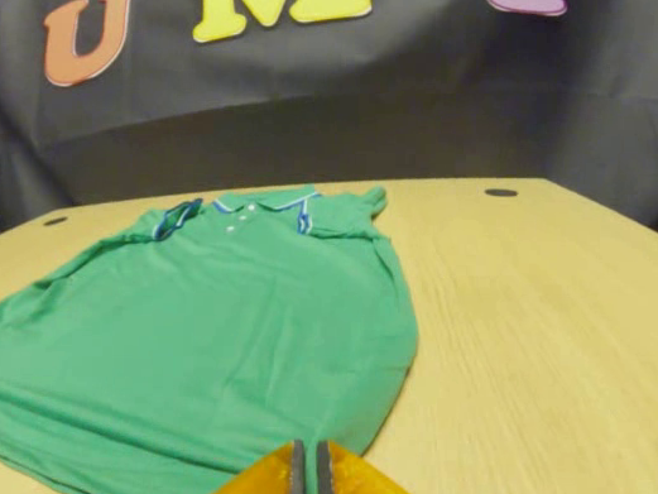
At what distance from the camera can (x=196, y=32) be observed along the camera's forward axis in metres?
0.681

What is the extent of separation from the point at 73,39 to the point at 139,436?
1030 millimetres

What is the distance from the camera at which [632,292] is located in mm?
268

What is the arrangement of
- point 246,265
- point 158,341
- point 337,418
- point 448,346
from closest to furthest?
1. point 337,418
2. point 448,346
3. point 158,341
4. point 246,265

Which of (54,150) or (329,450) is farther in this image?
(54,150)

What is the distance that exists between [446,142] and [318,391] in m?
0.617

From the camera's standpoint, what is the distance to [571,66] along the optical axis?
57.0 centimetres

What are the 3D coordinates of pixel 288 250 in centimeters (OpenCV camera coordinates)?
(-4.1, 0.4, 41.3)

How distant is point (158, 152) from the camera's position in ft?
2.535

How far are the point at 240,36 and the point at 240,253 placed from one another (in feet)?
1.782

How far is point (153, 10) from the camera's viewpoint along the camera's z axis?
67.9cm

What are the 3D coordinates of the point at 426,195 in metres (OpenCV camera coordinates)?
(0.150, -0.092, 0.609)

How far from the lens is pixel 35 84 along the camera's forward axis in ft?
2.471

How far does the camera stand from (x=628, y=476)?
0.376ft

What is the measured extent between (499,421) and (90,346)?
28.5cm

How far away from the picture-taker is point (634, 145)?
0.578 meters

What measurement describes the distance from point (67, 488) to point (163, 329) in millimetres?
163

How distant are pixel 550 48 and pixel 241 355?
743 mm

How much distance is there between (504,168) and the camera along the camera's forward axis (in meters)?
0.704

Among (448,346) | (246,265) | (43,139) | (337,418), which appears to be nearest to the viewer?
(337,418)

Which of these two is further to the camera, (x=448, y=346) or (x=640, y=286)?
(x=640, y=286)

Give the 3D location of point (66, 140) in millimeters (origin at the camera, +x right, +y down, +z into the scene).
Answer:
(-617, -300, 784)

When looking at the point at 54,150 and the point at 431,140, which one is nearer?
the point at 431,140
